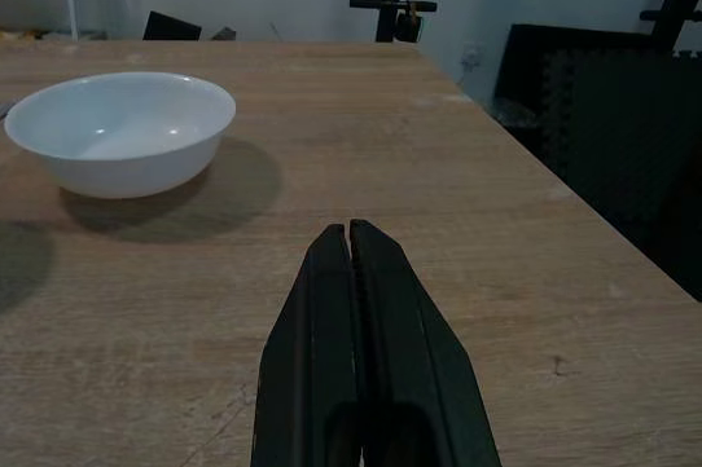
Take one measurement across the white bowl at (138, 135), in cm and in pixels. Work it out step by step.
Physical size ≈ 12.5 cm
Endpoints: (8, 135), (220, 135)
Size in pixels = 220 - 8 = 212 px
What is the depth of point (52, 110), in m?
0.377
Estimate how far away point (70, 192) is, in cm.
35.2
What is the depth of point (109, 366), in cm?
23.0
